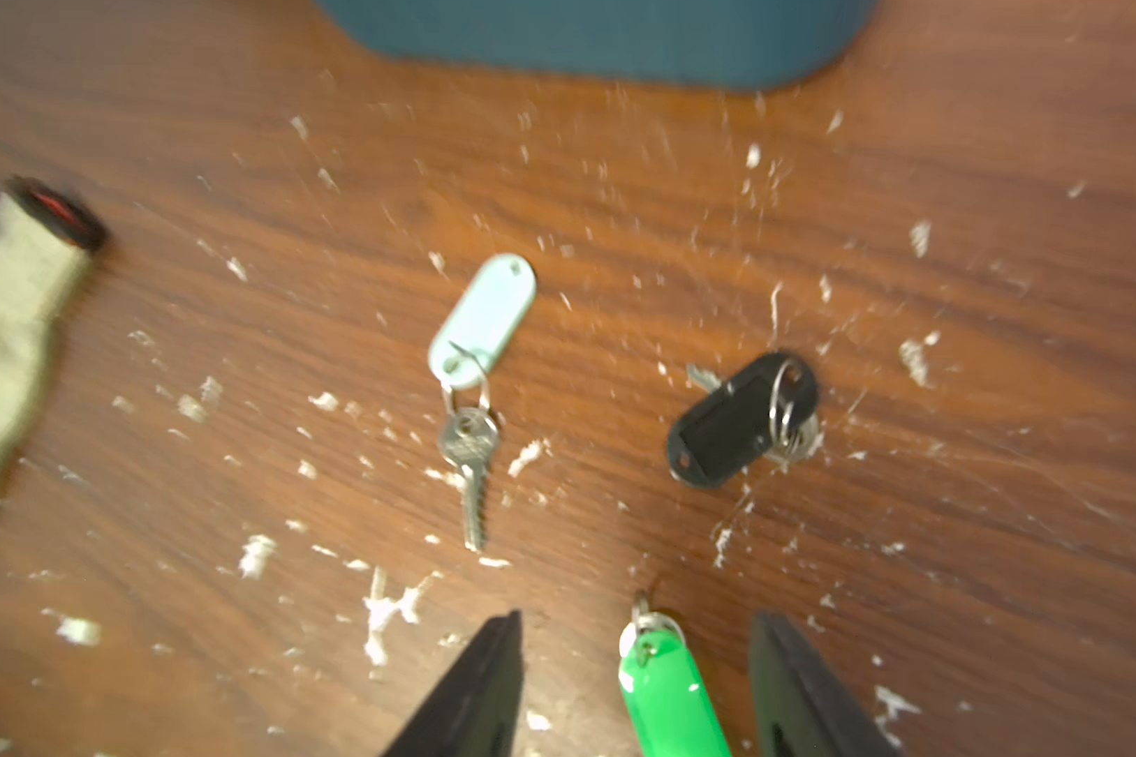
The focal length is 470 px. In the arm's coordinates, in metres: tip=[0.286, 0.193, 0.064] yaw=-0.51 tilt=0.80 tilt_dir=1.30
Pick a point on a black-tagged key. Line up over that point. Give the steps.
Black-tagged key: at (723, 431)
Going straight down, the gripper lands at: (650, 611)
Offset right in the picture: about 0.024 m
Offset up in the picture: about 0.048 m
Picture right, in the arm's axes = (cos(yaw), sin(yaw)) = (cos(-0.51), sin(-0.51)) = (0.873, -0.488)
Picture up, in the arm's axes = (-sin(yaw), cos(yaw)) = (0.488, 0.873)
Move = offset right * picture right + offset up * picture up = 0.024 * (0.873, -0.488) + 0.048 * (0.488, 0.873) = (0.044, 0.030) m
Goal = tip + move = (0.286, 0.193) + (0.044, 0.030) = (0.330, 0.223) m
Distance to move = sqrt(0.044^2 + 0.030^2) = 0.053 m
Lined up to begin with (within 0.02 m)? 0.053 >= 0.02, so no
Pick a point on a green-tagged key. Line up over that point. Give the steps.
Green-tagged key: at (676, 728)
Going straight down, the gripper lands at: (650, 611)
Offset right in the picture: about 0.007 m
Offset up in the picture: about -0.026 m
Picture right, in the arm's axes = (cos(yaw), sin(yaw)) = (cos(-0.51), sin(-0.51)) = (0.873, -0.488)
Picture up, in the arm's axes = (-sin(yaw), cos(yaw)) = (0.488, 0.873)
Move = offset right * picture right + offset up * picture up = 0.007 * (0.873, -0.488) + (-0.026) * (0.488, 0.873) = (-0.007, -0.026) m
Goal = tip + move = (0.286, 0.193) + (-0.007, -0.026) = (0.279, 0.167) m
Distance to move = sqrt((-0.007)^2 + (-0.026)^2) = 0.027 m
Lined up to begin with (within 0.02 m)? 0.027 >= 0.02, so no
